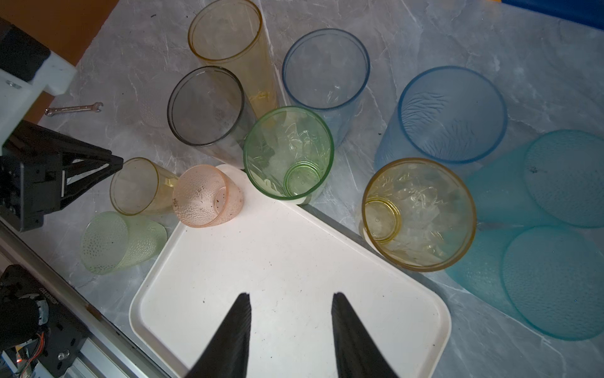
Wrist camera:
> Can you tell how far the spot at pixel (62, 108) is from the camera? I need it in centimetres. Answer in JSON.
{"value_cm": 42.8}
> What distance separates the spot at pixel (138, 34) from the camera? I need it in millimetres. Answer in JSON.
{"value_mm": 438}
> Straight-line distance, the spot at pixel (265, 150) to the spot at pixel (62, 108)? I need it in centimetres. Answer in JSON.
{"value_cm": 49.7}
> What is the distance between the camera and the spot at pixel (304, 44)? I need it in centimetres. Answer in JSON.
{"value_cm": 21.3}
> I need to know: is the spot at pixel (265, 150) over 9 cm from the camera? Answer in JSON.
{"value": true}
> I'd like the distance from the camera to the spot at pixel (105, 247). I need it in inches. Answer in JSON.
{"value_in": 10.7}
